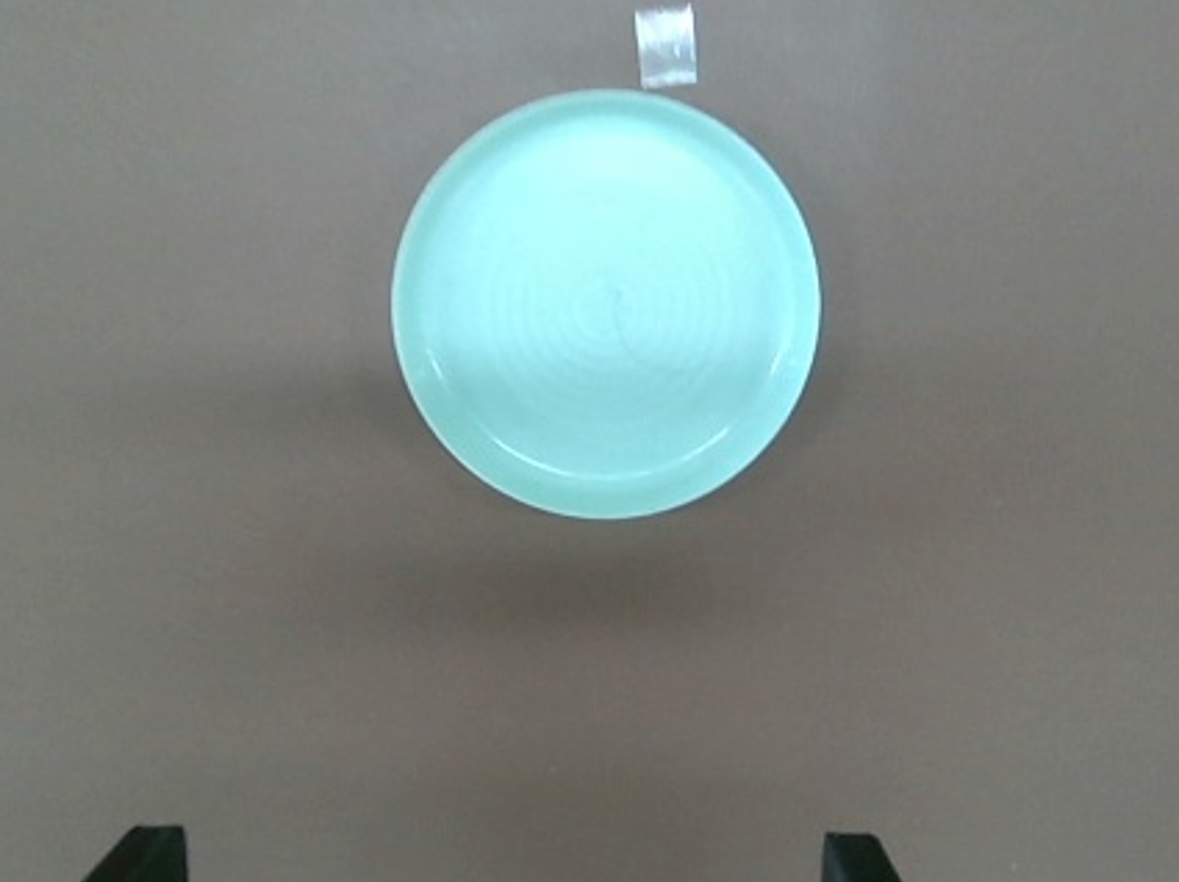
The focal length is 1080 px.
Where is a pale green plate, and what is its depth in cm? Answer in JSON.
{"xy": [608, 287], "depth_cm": 47.5}
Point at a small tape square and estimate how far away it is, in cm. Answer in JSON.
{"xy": [664, 29], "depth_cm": 45.0}
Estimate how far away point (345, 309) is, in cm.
48.3
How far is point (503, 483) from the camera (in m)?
0.487
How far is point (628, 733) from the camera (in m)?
0.541
